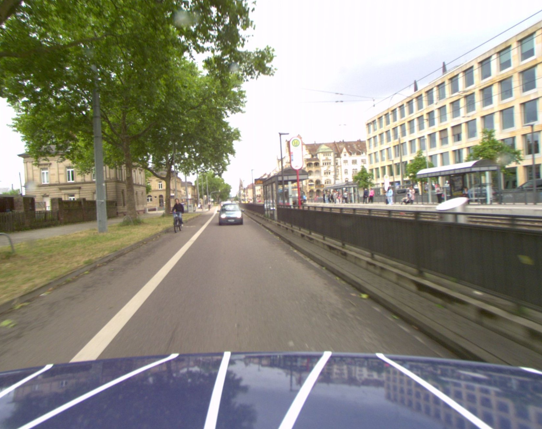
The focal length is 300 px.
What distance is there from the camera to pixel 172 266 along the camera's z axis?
25.0 ft

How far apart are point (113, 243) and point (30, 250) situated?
3048 mm

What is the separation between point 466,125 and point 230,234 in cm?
4698

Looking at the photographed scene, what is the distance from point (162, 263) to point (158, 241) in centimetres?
495

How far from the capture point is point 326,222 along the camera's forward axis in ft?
27.3

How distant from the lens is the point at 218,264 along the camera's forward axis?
798 centimetres

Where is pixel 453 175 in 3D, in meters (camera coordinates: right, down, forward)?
(13.72, -3.07, 25.28)

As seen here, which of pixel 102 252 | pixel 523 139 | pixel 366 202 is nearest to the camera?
pixel 102 252

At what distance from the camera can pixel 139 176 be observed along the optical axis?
163 feet

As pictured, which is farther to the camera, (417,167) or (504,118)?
(417,167)

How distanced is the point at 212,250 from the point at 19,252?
7278mm

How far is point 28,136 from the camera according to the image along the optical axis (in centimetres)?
1739

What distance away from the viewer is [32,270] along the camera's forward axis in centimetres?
681

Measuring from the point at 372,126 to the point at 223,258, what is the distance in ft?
243

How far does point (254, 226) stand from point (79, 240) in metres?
9.80

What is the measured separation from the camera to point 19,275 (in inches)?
250

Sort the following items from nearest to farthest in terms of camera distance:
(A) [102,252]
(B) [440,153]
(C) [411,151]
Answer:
(A) [102,252]
(B) [440,153]
(C) [411,151]

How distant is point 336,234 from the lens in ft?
25.6

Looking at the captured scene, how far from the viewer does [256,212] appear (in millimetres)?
28059

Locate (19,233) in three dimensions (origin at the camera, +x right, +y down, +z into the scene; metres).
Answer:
(-17.95, 1.35, 18.71)

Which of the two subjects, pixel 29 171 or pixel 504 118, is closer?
pixel 29 171

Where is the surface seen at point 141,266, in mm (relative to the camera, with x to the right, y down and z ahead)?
(-3586, 1407, 7710)

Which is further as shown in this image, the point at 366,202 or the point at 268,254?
the point at 366,202
